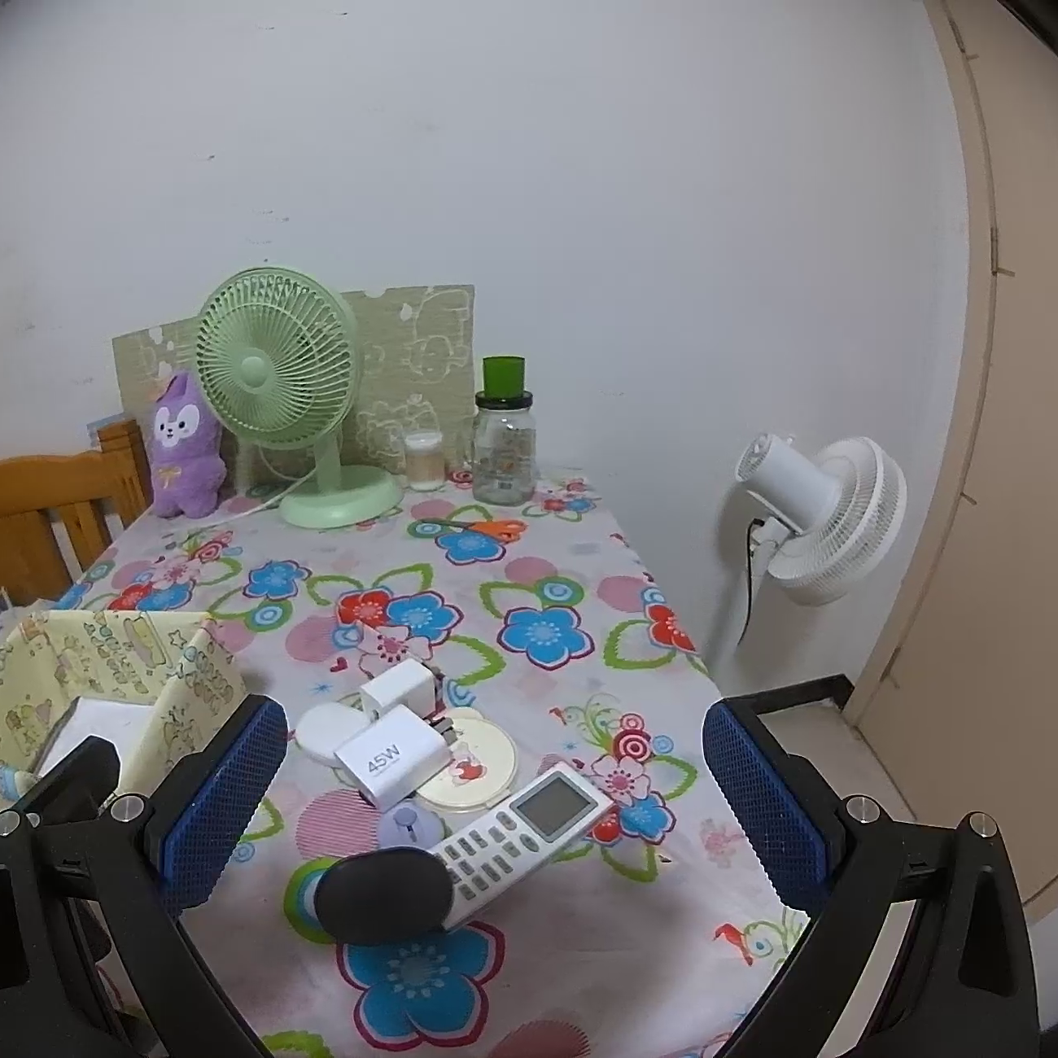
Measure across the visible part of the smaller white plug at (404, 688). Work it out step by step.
Physical size ≈ 5.1 cm
Opposite edges: (360, 688), (435, 688)
Size in pixels = 435 − 360 = 75 px
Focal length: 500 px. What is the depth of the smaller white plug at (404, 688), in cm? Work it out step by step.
Depth = focal length × physical size / size in pixels = 500 × 5.1 / 75 = 34.0 cm
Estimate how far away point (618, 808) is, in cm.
27.0
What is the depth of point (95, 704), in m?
0.310
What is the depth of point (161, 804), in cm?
6.4
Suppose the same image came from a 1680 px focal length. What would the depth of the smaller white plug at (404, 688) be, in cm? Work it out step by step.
Depth = focal length × physical size / size in pixels = 1680 × 5.1 / 75 = 114.2 cm
